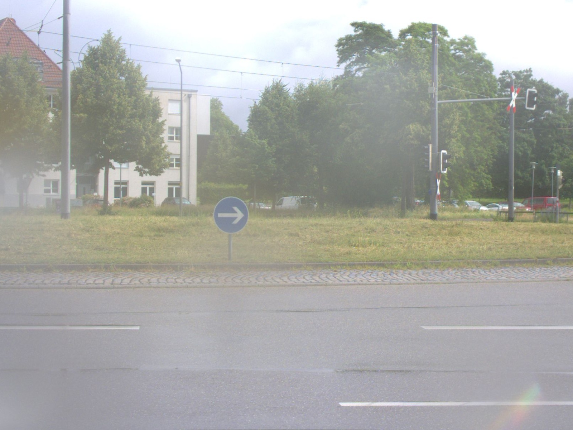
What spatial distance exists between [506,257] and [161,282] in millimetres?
7048

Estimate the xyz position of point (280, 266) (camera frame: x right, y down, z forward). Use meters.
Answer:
(-0.09, 0.81, 19.50)

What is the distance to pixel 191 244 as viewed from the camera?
22.6 meters

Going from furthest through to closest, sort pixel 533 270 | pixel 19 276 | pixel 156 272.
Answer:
pixel 533 270 > pixel 156 272 > pixel 19 276

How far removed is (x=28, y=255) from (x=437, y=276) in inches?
255

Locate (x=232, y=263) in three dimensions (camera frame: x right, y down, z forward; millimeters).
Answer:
(-859, 769, 19560)

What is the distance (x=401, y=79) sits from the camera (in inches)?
3061

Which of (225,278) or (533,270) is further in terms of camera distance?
(533,270)

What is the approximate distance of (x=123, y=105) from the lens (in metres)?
78.1

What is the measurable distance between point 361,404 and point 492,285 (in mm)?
10377

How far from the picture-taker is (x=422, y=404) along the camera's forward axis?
8.60 metres

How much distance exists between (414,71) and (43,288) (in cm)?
6330

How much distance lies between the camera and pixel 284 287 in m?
17.2

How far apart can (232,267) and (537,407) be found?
11180 mm

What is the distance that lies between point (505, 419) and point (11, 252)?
13342mm

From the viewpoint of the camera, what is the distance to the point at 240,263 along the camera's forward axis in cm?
1961

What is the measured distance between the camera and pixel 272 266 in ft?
63.9

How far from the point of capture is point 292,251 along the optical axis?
21.8 metres

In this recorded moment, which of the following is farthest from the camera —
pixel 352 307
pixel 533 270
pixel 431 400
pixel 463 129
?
pixel 463 129

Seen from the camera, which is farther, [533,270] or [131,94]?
[131,94]

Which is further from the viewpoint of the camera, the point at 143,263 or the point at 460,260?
the point at 460,260

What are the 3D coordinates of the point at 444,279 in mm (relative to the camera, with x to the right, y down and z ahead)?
(2366, 955, 18353)

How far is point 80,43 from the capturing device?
141ft
